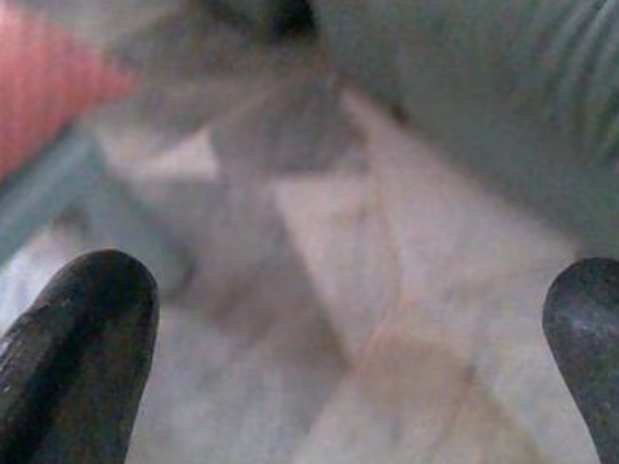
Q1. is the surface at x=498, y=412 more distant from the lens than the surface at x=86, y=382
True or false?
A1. true

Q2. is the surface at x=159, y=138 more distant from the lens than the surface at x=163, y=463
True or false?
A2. true

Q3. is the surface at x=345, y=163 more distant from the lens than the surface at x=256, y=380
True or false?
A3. true

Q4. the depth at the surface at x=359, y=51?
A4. about 89.9cm

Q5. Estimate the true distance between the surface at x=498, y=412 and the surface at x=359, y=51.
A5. about 51.7cm

